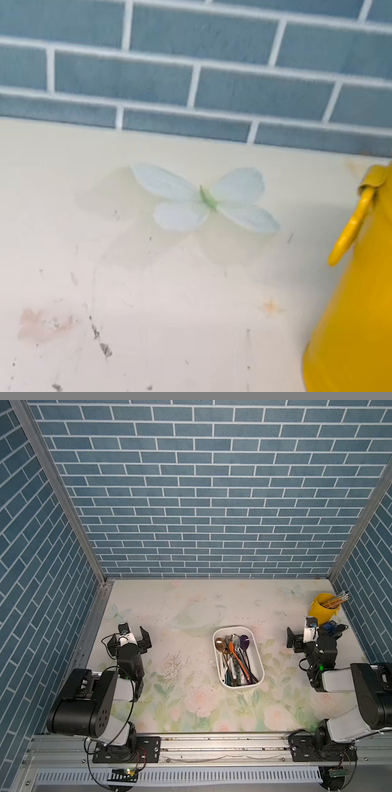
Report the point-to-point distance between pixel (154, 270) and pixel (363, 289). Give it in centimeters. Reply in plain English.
roughly 12.6 centimetres
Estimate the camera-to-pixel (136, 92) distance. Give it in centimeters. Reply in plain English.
Estimated at 46.4 centimetres.
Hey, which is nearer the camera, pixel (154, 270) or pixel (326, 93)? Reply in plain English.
The nearer one is pixel (154, 270).
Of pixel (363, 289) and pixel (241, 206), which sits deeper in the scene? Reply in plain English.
The more distant is pixel (241, 206).
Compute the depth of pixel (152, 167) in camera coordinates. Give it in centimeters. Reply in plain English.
40.4 centimetres, roughly.
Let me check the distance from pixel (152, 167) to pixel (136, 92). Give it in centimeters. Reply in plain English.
The distance is about 9.2 centimetres.
